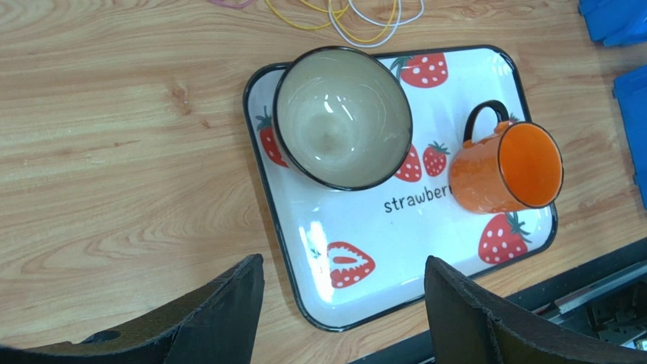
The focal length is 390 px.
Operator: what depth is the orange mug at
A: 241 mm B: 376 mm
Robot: B: 376 mm
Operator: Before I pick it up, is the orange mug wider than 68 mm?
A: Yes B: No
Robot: A: Yes
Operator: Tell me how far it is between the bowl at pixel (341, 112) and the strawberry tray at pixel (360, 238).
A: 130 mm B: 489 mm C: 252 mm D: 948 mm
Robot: A: 130 mm
